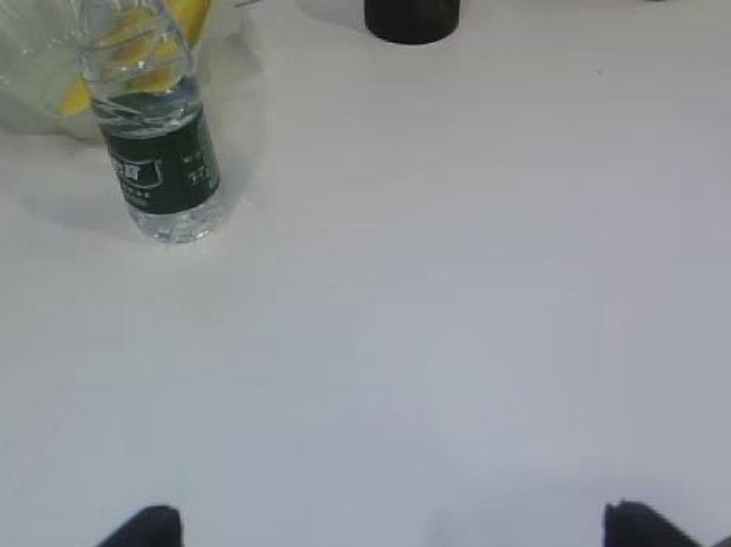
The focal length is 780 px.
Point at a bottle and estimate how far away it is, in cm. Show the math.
Position in the image: (133, 51)
Endpoints: (101, 129), (201, 105)
Span in pixels = √((201 − 101)² + (129 − 105)²) = 103 px
True span ≈ 5.6 cm
Depth = focal length × true span ÷ span in pixels = 780 × 5.6 ÷ 103 = 42.4 cm
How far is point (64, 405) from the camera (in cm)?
41.6
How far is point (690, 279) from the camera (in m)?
0.47
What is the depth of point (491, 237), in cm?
49.4
